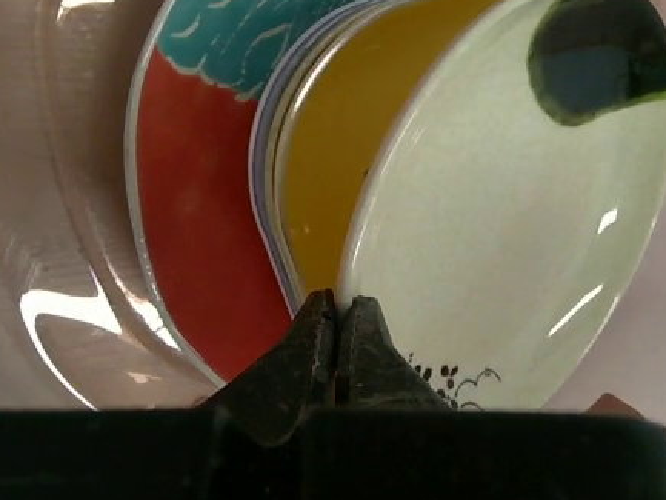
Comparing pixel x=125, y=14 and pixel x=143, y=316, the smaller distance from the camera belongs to pixel x=125, y=14.
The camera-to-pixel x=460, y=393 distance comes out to 20.5 centimeters.
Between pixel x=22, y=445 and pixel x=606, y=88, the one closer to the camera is pixel x=22, y=445.
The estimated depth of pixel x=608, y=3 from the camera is 16.6 centimeters.
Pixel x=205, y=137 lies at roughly 18.9 centimeters from the camera.
